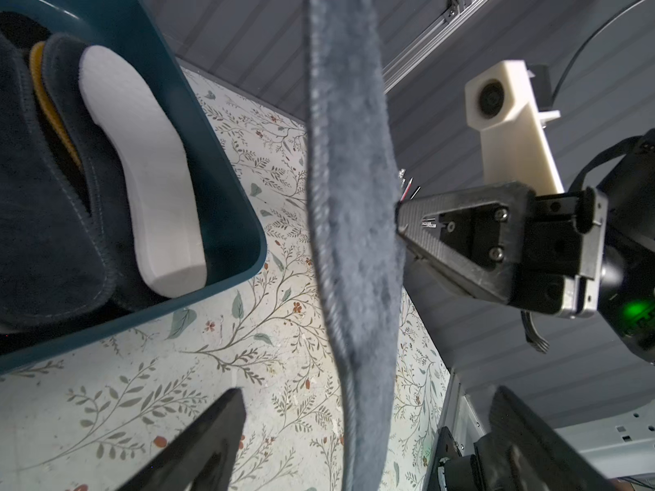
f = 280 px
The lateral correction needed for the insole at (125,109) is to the left.
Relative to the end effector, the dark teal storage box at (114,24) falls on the left.
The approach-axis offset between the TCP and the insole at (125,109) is 20.9 cm.
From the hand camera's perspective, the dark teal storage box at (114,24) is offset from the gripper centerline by 15.3 cm up.
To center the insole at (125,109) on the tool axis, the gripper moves 21.6 cm left and 7.8 cm up.
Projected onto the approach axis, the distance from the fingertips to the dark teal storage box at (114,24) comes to 30.3 cm.
